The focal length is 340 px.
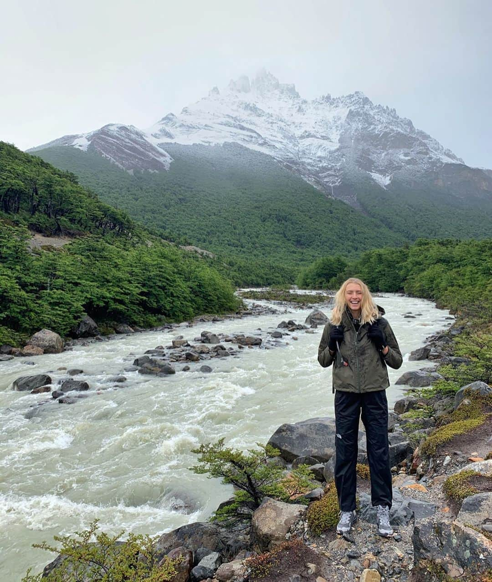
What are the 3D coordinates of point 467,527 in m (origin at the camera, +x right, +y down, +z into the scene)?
(1.83, 1.95, 2.81)

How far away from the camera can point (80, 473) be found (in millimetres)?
7715

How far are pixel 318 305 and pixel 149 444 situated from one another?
3638 centimetres

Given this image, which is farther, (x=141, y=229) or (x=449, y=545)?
(x=141, y=229)

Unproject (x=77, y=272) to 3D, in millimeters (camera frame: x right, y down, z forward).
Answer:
(-12174, -1331, 24562)

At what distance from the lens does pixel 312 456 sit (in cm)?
734

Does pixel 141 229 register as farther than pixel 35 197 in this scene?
Yes

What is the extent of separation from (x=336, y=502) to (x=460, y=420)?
4003mm

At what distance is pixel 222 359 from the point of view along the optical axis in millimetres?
17469

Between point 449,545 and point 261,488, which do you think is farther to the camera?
point 261,488

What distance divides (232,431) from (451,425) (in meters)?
5.60

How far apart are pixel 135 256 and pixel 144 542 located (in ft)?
96.1

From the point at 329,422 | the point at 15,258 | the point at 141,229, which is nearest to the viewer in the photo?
the point at 329,422

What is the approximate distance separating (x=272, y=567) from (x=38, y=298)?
22.2m

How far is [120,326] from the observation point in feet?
82.3

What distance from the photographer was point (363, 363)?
386 cm

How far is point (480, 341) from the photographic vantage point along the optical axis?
428 inches

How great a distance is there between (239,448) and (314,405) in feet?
12.0

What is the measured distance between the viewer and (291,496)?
5.03m

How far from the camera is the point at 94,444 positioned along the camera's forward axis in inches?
358

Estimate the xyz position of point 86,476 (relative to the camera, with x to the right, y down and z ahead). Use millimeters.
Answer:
(-3567, 4149, 7629)

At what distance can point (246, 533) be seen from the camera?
16.2 feet

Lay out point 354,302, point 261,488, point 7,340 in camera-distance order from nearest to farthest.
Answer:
1. point 354,302
2. point 261,488
3. point 7,340
